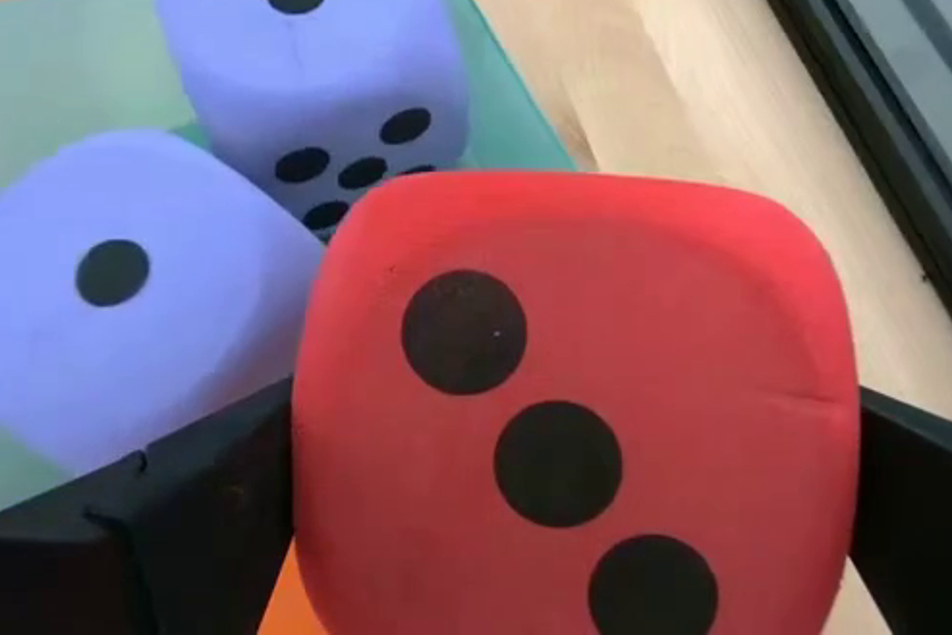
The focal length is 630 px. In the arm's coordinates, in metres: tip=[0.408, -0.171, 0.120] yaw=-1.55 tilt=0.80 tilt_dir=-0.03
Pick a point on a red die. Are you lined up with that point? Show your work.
Red die: at (570, 404)
Going straight down, the gripper lands at: (554, 398)
Offset right in the picture ≈ -0.002 m
Offset up in the picture ≈ -0.008 m
Picture right, in the arm's axes = (cos(yaw), sin(yaw)) = (cos(-1.55), sin(-1.55)) = (0.021, -1.000)
Picture up, in the arm's axes = (-sin(yaw), cos(yaw)) = (1.000, 0.021)
Move = offset right × picture right + offset up × picture up = -0.002 × (0.021, -1.000) + (-0.008) × (1.000, 0.021) = (-0.008, 0.002) m
Target = tip + move = (0.408, -0.171) + (-0.008, 0.002) = (0.400, -0.169) m
Distance to move = √((-0.008)² + 0.002²) = 0.008 m
Lined up (within 0.02 m)? 0.008 < 0.02, so yes
